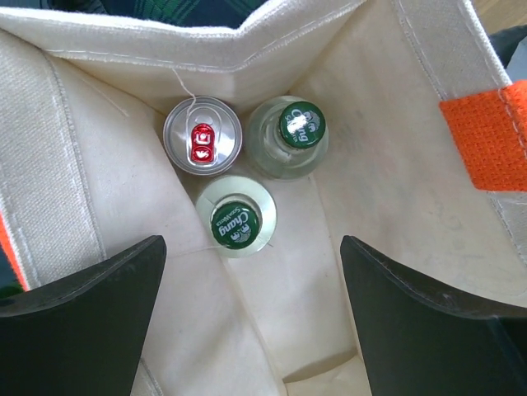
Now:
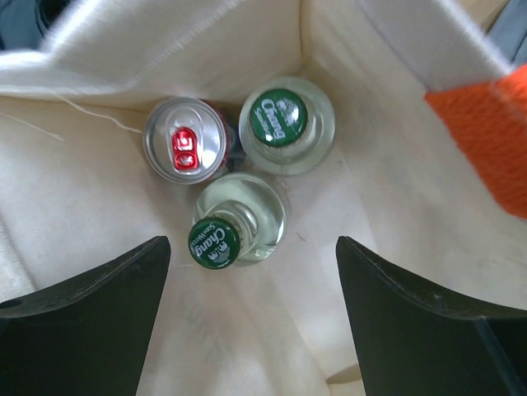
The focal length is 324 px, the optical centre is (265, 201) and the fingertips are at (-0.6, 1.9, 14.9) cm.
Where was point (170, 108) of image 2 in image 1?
[194, 106]
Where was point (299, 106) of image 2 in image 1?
[320, 118]
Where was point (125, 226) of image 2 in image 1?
[169, 200]
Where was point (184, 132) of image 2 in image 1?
[204, 128]
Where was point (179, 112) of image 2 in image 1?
[201, 110]
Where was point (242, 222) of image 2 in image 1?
[258, 211]
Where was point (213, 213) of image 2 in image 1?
[234, 200]
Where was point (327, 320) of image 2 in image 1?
[286, 322]
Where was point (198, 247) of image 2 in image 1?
[222, 228]
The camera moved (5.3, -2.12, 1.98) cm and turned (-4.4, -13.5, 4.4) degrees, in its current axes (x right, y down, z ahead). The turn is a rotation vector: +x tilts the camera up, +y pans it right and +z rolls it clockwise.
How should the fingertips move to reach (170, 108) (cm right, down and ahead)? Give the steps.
In image 1: (194, 106)
Lens distortion: small
Corrected for the turn = (194, 106) rotated by (4.4, 13.5, -4.4) degrees = (263, 84)
Parallax in x = 263 − 170 = 93 px
Pixels from centre = 263 − 265 = -2 px
Depth = (focal length × move right − pixels from centre × move ahead) / parallax = (324 × 5.3 − (-2) × 1.98) / 93 = (1717.2 − (-3.96)) / 93 = 1721.16 / 93 = 18.5 cm
Right of the camera = (x − centre x) × depth / focal length = (170 − 265) × 18.5 / 324 = -5.4 cm
Down from the camera = (y − centre y) × depth / focal length = (108 − 201) × 18.5 / 324 = -5.3 cm
Offset = (right, down, depth) − fingertips = (-5.4, -5.3, 18.5) − (-0.6, 1.9, 14.9) = (-4.8, -7.2, 3.6) cm
Is that point where the fingertips would close? no
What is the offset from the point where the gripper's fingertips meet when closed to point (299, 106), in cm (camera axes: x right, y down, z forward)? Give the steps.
In image 1: (320, 118)
Lens distortion: small
Corrected for the turn = (320, 118) rotated by (4.4, 13.5, -4.4) degrees = (397, 76)
Parallax in x = 397 − 299 = 98 px
Pixels from centre = 397 − 265 = 132 px
Depth = (focal length × move right − pixels from centre × move ahead) / parallax = (324 × 5.3 − 132 × 1.98) / 98 = (1717.2 − 261.36) / 98 = 1455.84 / 98 = 14.9 cm
Right of the camera = (x − centre x) × depth / focal length = (299 − 265) × 14.9 / 324 = 1.6 cm
Down from the camera = (y − centre y) × depth / focal length = (106 − 201) × 14.9 / 324 = -4.4 cm
Offset = (right, down, depth) − fingertips = (1.6, -4.4, 14.9) − (-0.6, 1.9, 14.9) = (2.2, -6.3, 0.0) cm
Is that point where the fingertips would close? no
